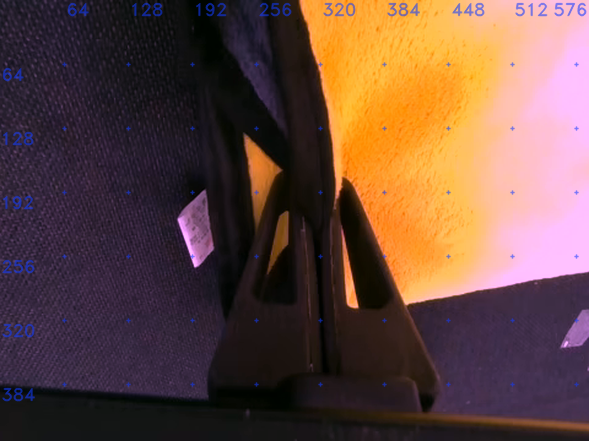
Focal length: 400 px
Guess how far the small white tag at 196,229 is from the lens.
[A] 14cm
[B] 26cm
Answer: [A]
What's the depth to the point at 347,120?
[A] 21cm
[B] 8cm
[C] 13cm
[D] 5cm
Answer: [C]
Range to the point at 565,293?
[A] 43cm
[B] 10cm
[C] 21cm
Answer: [C]
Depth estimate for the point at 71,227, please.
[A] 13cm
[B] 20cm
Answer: [A]
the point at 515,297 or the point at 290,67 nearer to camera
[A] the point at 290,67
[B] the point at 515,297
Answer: [A]
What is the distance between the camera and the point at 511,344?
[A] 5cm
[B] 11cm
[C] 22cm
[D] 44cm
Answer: [C]
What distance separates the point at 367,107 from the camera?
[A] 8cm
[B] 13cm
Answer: [B]
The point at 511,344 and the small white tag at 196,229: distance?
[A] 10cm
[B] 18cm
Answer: [B]
